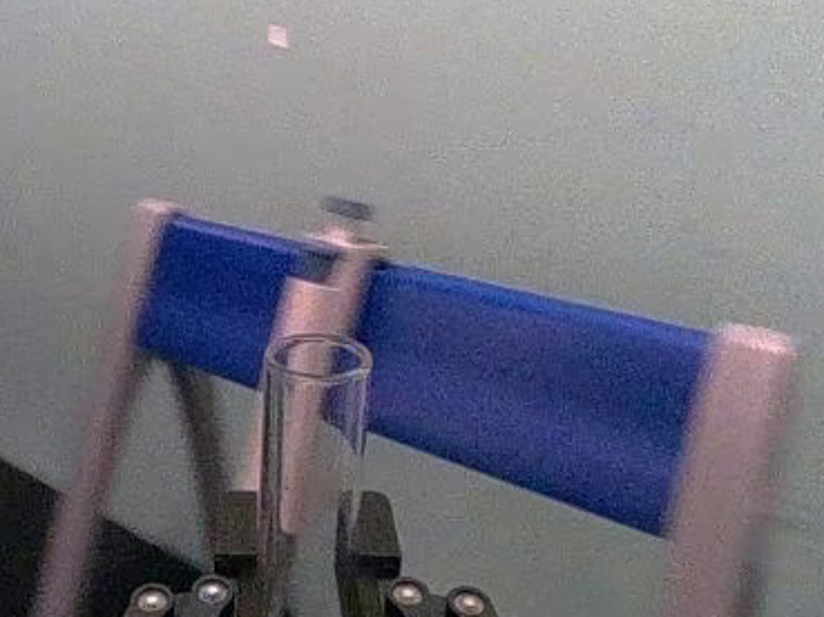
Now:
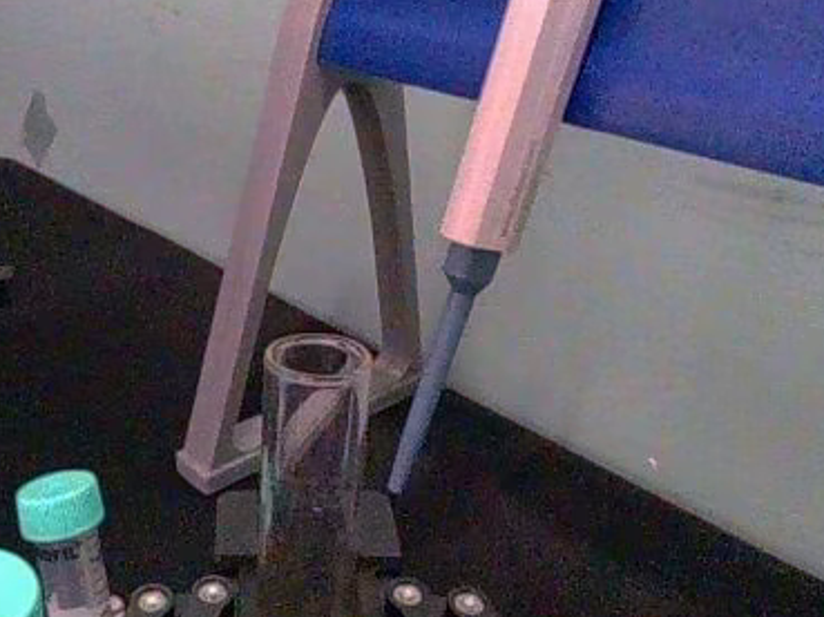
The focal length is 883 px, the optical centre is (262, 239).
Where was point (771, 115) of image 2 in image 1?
[478, 425]
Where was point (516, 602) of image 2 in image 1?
out of view
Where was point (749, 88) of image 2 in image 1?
[462, 403]
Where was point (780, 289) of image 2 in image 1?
[527, 523]
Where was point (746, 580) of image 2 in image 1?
out of view
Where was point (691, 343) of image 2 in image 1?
[465, 568]
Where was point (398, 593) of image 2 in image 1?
on the gripper
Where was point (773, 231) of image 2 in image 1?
hidden
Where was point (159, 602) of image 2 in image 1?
on the gripper
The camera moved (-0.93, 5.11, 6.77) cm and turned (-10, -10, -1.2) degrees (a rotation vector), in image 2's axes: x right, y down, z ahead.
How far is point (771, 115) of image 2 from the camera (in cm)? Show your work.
Same point in image 1: (478, 425)
Lens distortion: small
With the camera's turn undone = (478, 425) rotated by (10, 10, 1.2) degrees = (641, 280)
Disparity in y = 280 - 115 = 165 px
Pixels from centre = 280 - 239 = 41 px
Depth = (focal length · move down - pixels from centre · move ahead) / disparity = (883 · 5.11 - 41 · 6.77) / 165 = (4512.13 - 277.57) / 165 = 4234.56 / 165 = 25.7 cm
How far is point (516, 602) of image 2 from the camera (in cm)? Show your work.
Same point in image 1: out of view, so can't triangulate
Depth ≈ 36.5 cm
